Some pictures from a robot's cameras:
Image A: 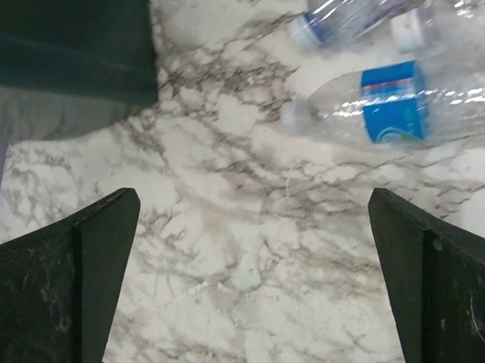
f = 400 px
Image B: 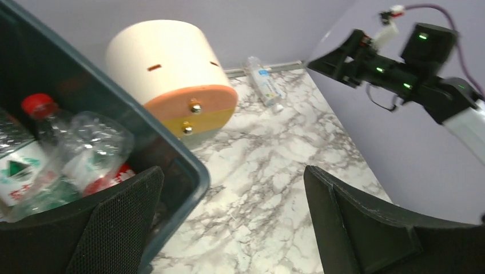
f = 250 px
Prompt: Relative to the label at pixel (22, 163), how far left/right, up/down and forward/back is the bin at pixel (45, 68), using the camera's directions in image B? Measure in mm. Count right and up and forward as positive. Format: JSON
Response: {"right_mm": 15, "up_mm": 110, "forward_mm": 12}

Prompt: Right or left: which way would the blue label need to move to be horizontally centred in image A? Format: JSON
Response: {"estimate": "left"}

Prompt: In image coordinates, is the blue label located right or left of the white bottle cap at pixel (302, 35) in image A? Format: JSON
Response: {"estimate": "right"}

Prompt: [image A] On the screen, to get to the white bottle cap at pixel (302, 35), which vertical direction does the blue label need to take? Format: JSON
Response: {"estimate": "up"}

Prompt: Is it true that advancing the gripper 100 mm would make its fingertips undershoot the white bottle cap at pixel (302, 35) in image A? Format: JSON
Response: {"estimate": true}

